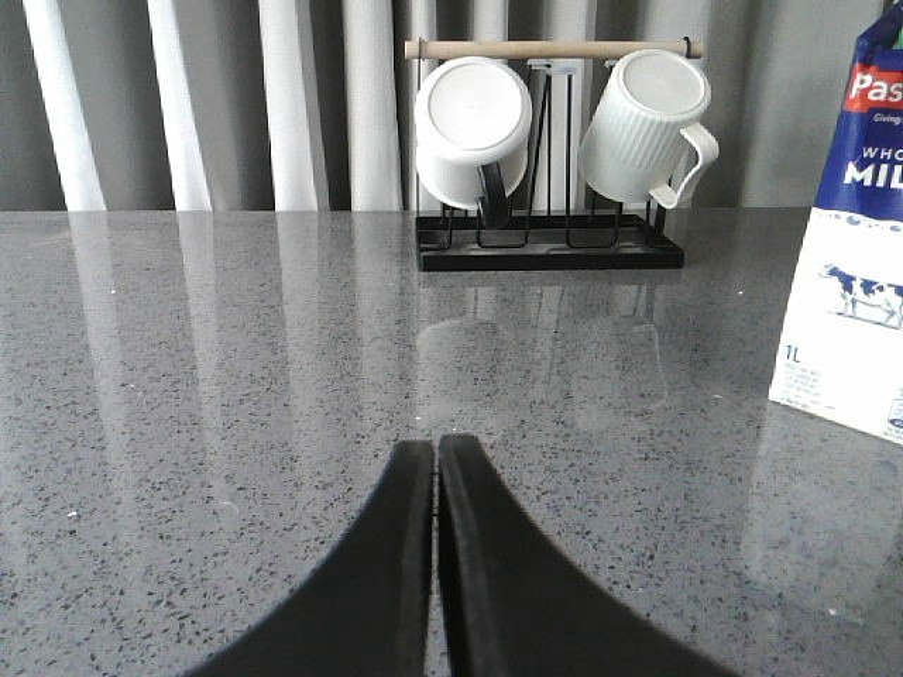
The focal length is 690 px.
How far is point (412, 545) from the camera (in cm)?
8.0
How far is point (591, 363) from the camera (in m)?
0.419
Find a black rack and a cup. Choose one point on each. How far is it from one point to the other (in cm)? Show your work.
Black rack: pixel (607, 239), depth ≈ 64.7 cm
Cup: pixel (644, 126), depth ≈ 51.7 cm
Gap in the image plane ≈ 7.1 cm
Depth gap = 64.7 - 51.7 = 13.0 cm
Total distance = √(gap in the image plane² + depth gap²) = √(7.1² + 13.0²) = 14.8 cm
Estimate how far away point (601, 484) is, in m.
0.307
